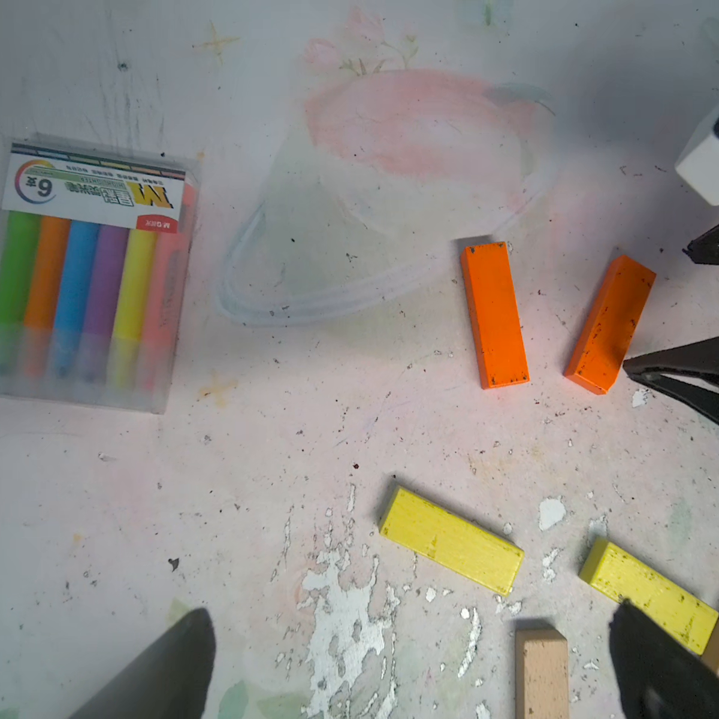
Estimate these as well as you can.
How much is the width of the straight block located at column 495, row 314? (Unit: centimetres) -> ~3.3 centimetres
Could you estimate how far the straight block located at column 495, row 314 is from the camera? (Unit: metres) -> ~0.262 metres
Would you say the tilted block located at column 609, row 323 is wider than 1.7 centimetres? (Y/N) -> Y
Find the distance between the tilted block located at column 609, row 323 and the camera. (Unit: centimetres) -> ~27.1 centimetres
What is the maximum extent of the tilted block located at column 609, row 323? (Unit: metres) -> ~0.091 metres
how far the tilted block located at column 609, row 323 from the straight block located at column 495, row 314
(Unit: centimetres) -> ~7.9 centimetres
